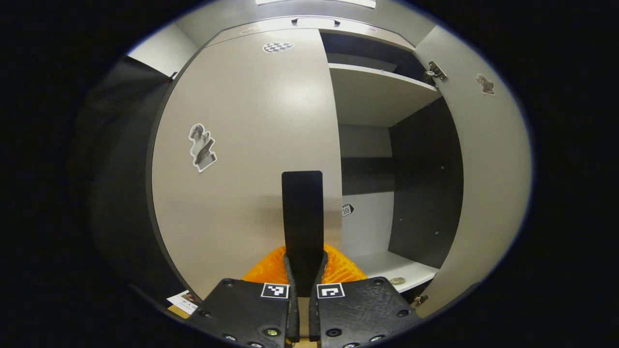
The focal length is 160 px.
[request] 30 cm — is the surface at (x=335, y=76) closer than that to the camera?
[reply] yes
[request] Is distance camera to the surface at (x=360, y=231) smaller than 20 cm?
[reply] no
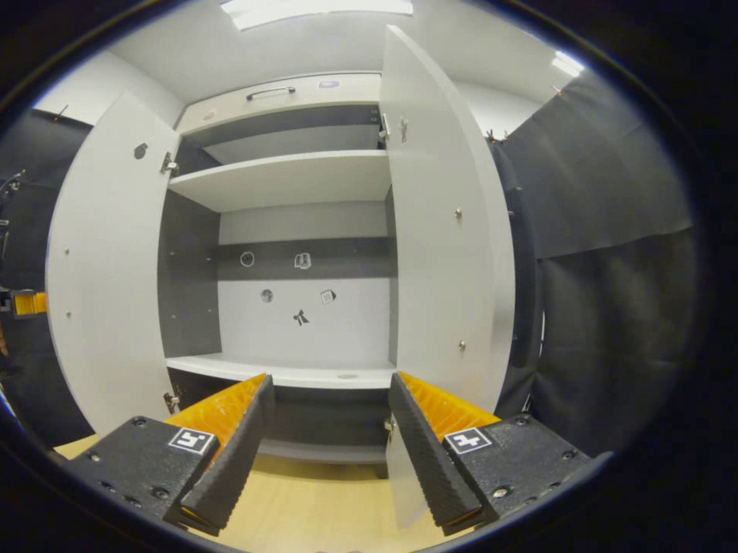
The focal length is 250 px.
[request] 40 cm — is the surface at (x=331, y=412) closer than that to the camera?
[reply] yes
[request] Is distance camera to the surface at (x=357, y=273) smaller than 50 cm?
[reply] yes
